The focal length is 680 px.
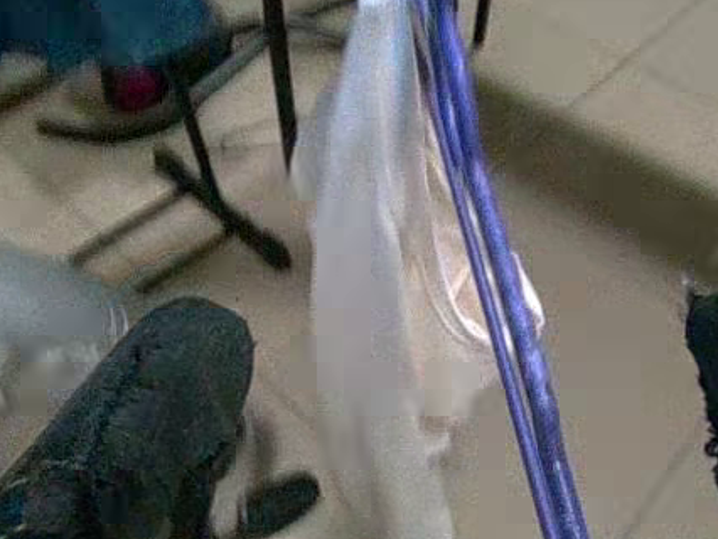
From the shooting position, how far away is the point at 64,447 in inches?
2.57

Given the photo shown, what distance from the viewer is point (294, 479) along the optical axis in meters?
0.927

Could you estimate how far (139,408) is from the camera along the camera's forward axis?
72 mm

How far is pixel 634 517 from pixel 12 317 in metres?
0.790

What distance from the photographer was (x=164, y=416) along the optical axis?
74 millimetres

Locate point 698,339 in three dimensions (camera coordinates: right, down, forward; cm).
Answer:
(5.0, 1.0, 9.6)

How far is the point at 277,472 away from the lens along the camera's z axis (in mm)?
967

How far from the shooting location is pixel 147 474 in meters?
0.069

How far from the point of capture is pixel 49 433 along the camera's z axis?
0.068 metres

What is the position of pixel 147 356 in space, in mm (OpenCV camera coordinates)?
(-24, 10, 81)

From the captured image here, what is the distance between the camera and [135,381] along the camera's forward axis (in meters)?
0.075

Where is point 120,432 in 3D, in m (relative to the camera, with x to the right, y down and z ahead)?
(-0.023, 0.016, 0.069)

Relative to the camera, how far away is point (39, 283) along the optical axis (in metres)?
0.474
